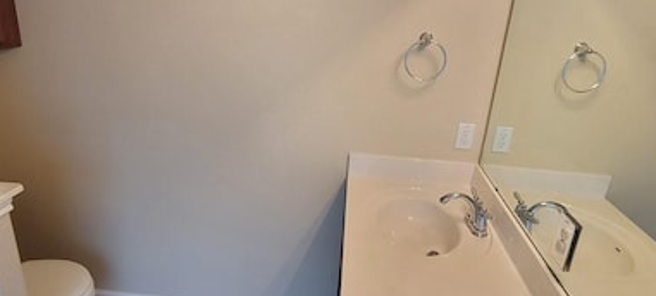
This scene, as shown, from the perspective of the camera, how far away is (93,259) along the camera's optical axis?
209 centimetres

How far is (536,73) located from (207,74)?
1249 mm

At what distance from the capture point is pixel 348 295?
1.08m

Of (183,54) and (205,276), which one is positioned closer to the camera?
(183,54)

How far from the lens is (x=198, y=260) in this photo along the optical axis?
6.76 ft

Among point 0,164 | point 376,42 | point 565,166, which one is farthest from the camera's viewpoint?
point 0,164

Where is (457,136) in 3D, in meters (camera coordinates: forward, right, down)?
(1.78, 0.52, -0.04)

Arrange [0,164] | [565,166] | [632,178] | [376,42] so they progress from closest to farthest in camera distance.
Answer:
[632,178], [565,166], [376,42], [0,164]

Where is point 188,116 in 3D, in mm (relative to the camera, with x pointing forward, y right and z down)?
(1816, -597, -133)

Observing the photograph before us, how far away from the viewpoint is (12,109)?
6.12 feet

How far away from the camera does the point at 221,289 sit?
210 centimetres

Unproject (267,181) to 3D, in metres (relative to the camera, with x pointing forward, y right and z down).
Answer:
(1.89, -0.27, 0.15)

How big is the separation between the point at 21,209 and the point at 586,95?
2.44 metres

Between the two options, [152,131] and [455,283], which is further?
[152,131]

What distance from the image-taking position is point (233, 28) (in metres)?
1.68

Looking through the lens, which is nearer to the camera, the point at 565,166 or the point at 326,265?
the point at 565,166

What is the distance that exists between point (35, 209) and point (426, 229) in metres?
1.83

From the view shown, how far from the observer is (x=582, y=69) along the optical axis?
143 centimetres

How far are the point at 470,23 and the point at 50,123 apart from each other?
181 centimetres

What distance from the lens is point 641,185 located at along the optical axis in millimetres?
1022

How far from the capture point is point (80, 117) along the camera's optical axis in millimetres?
1851

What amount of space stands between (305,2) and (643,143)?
1.15 meters

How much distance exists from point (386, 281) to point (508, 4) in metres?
1.10
